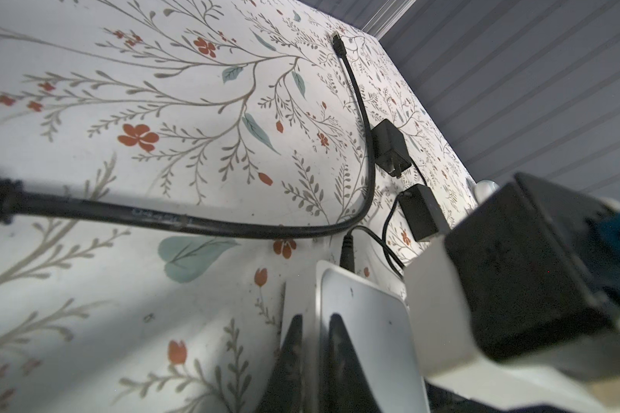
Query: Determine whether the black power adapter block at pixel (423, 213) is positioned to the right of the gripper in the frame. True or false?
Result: true
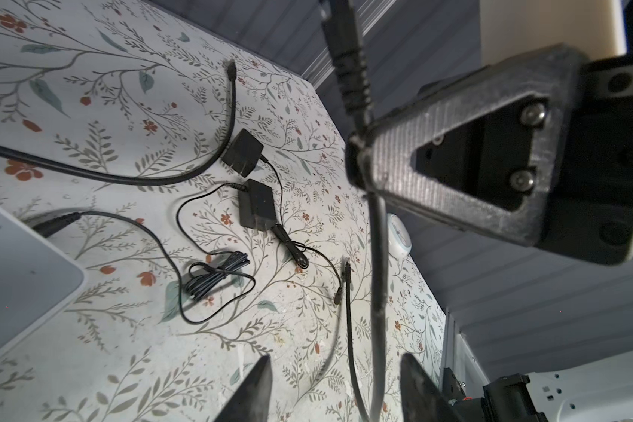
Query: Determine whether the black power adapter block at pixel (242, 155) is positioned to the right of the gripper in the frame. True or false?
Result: false
